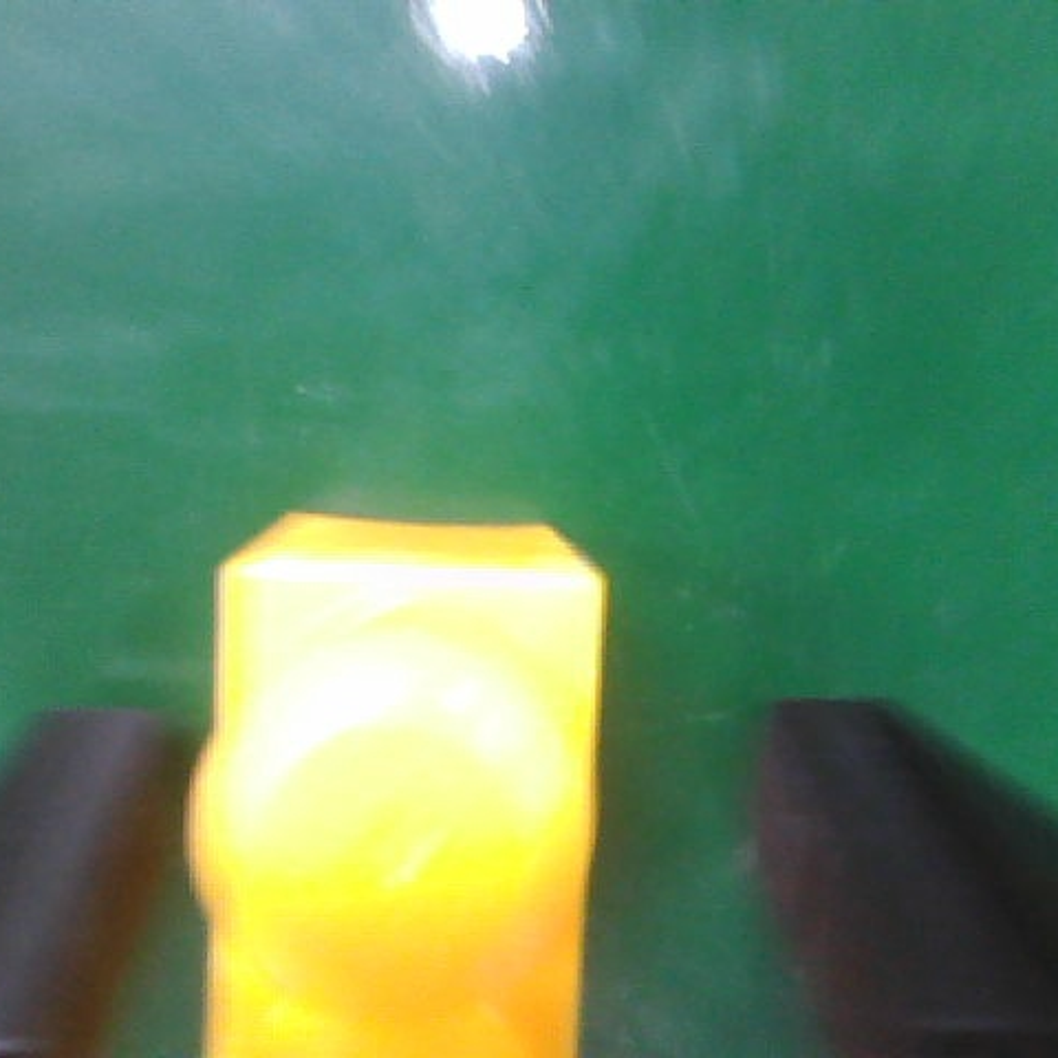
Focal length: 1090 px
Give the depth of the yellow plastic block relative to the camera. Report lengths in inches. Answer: 3.6 in
